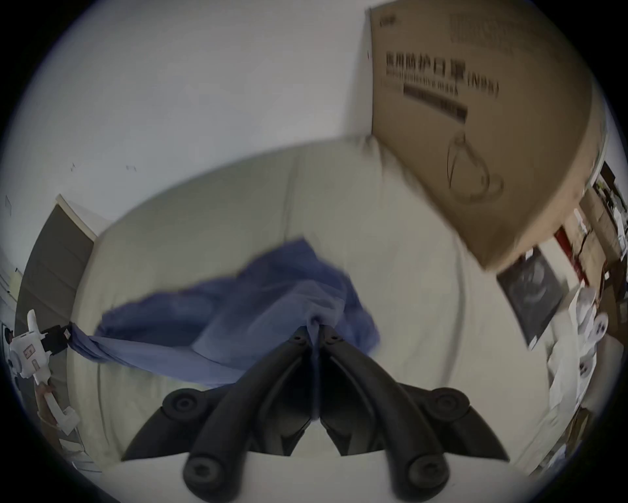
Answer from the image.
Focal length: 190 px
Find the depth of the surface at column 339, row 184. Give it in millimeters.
~379 mm
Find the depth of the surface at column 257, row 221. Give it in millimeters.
~347 mm
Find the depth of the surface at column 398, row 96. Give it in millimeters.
~341 mm
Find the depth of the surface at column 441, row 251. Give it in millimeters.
~262 mm
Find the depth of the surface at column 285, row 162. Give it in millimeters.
~461 mm
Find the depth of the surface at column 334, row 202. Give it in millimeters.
~350 mm
